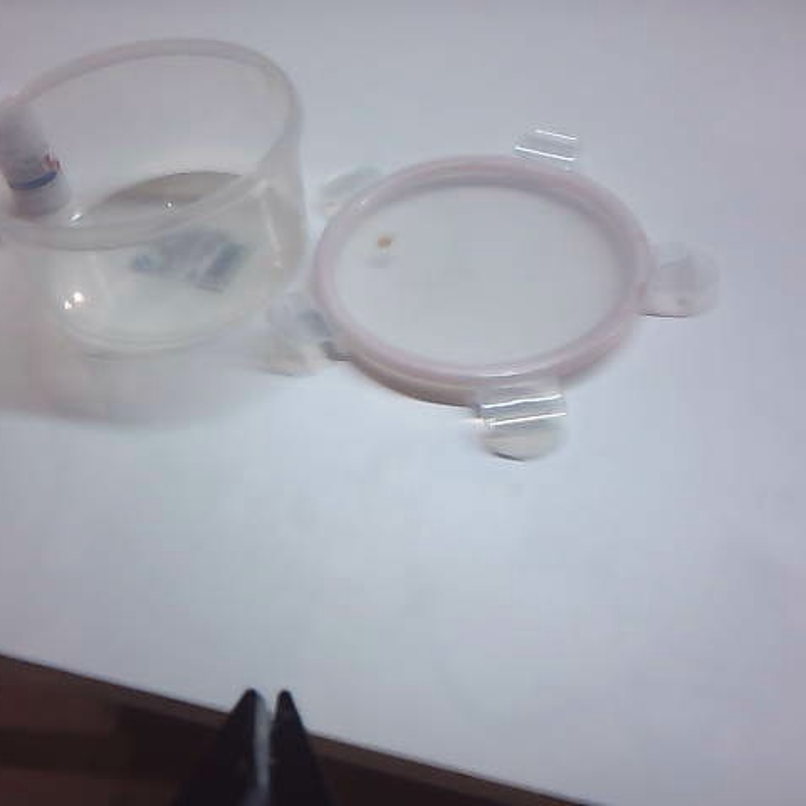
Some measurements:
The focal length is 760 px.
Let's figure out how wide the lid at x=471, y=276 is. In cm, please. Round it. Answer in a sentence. The breadth of the lid at x=471, y=276 is about 16 centimeters.
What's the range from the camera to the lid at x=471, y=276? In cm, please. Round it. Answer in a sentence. The lid at x=471, y=276 sits 37 centimeters from the camera.
